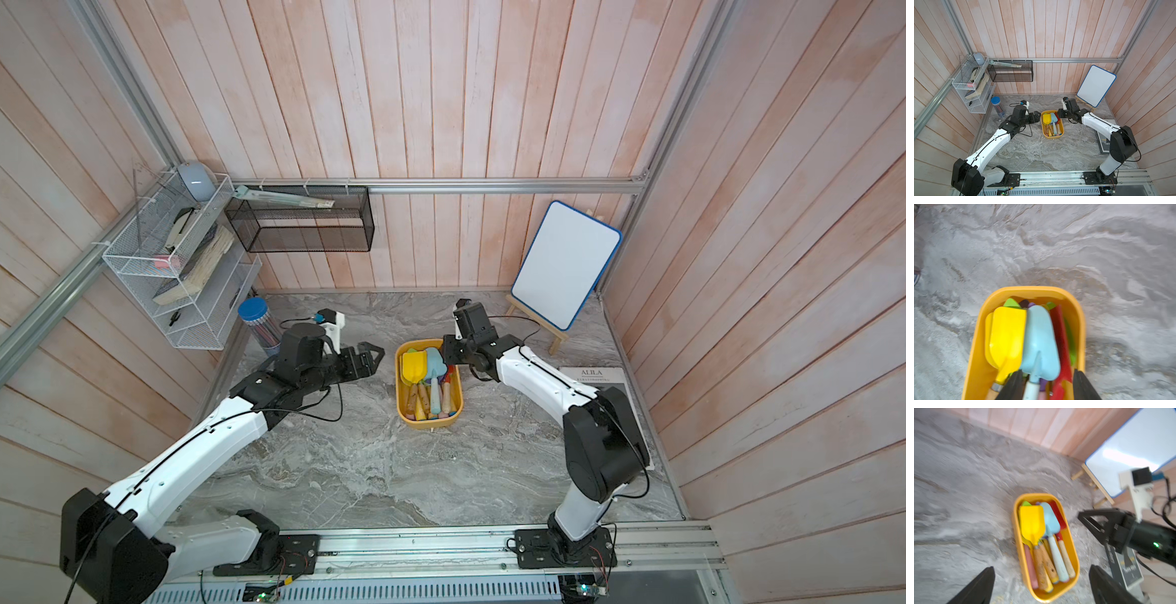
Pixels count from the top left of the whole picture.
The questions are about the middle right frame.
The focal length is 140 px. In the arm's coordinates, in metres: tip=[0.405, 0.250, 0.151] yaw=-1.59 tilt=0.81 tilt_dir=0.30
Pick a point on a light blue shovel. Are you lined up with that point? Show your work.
Light blue shovel: at (1040, 341)
Where the gripper would land, going straight down: (1070, 363)
Error right in the image ~ -0.039 m
Error up in the image ~ 0.025 m
Image right, in the arm's axes = (cos(yaw), sin(yaw)) = (cos(-1.59), sin(-1.59)) = (-0.019, -1.000)
Image up, in the arm's axes = (-sin(yaw), cos(yaw)) = (1.000, -0.019)
Move = error right * image right + error up * image up = -0.039 * (-0.019, -1.000) + 0.025 * (1.000, -0.019) = (0.026, 0.039) m
Goal = tip + move = (0.405, 0.250) + (0.026, 0.039) = (0.431, 0.289) m
Distance to move = sqrt(0.026**2 + 0.039**2) = 0.047 m
Lined up (within 0.02 m)? 0.047 >= 0.02, so no
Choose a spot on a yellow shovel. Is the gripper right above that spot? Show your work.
Yellow shovel: at (1007, 336)
Where the gripper would land, going straight down: (1070, 363)
Error right in the image ~ -0.092 m
Error up in the image ~ 0.031 m
Image right, in the arm's axes = (cos(yaw), sin(yaw)) = (cos(-1.59), sin(-1.59)) = (-0.019, -1.000)
Image up, in the arm's axes = (-sin(yaw), cos(yaw)) = (1.000, -0.019)
Move = error right * image right + error up * image up = -0.092 * (-0.019, -1.000) + 0.031 * (1.000, -0.019) = (0.033, 0.091) m
Goal = tip + move = (0.405, 0.250) + (0.033, 0.091) = (0.438, 0.341) m
Distance to move = sqrt(0.033**2 + 0.091**2) = 0.097 m
Lined up (within 0.02 m)? 0.097 >= 0.02, so no
